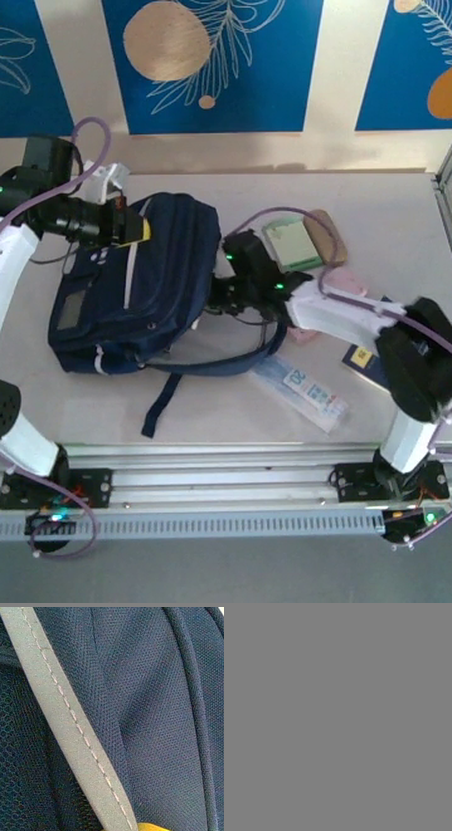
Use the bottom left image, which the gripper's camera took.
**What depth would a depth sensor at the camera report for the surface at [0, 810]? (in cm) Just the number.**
8.7

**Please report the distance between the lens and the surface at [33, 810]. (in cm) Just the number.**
8.6

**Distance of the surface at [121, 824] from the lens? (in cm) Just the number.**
6.9

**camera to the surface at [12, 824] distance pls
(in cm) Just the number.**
8.7

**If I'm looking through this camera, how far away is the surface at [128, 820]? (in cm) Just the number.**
7.0

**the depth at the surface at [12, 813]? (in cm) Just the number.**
8.7

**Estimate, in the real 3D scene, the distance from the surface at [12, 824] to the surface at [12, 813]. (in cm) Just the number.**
0.3

